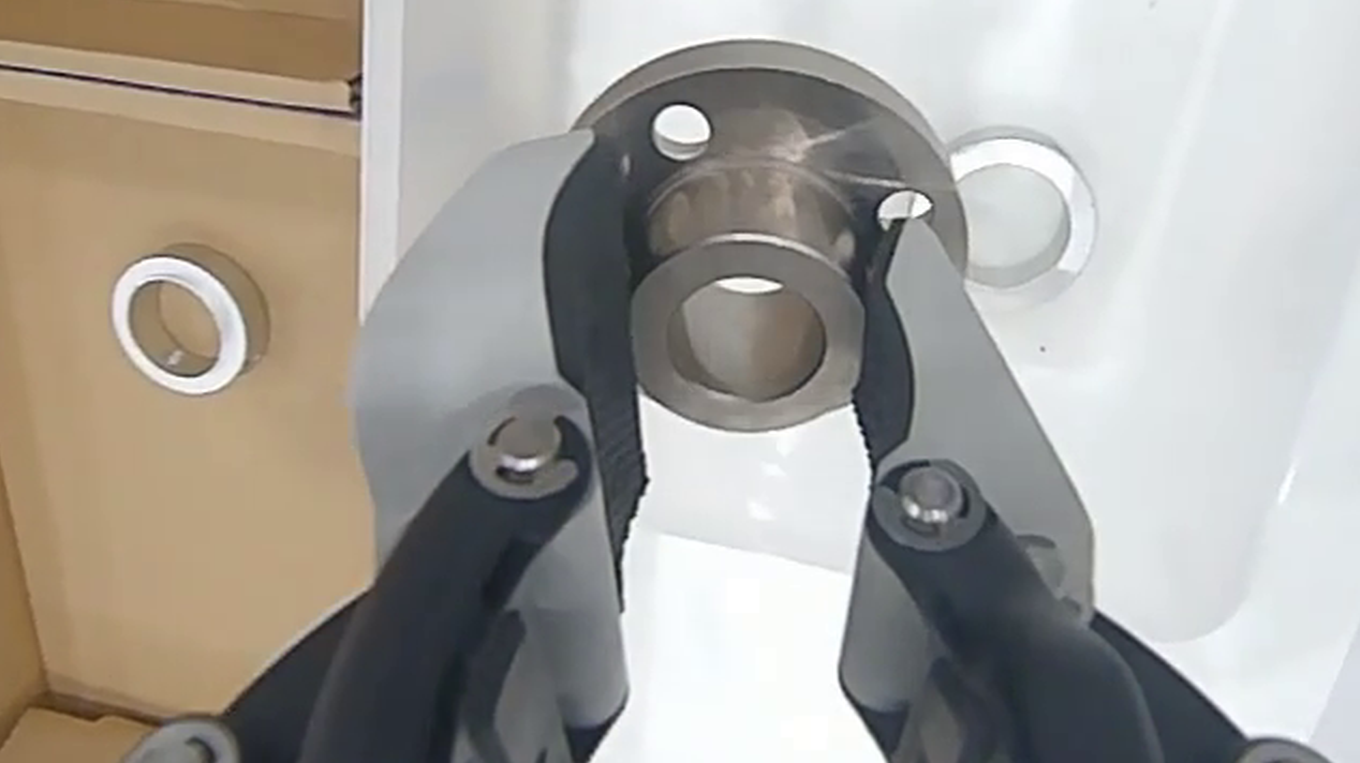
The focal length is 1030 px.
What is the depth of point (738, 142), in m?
0.126
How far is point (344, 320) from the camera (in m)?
0.339
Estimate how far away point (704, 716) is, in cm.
37.1
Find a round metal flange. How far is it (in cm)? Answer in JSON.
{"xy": [764, 161], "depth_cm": 12.3}
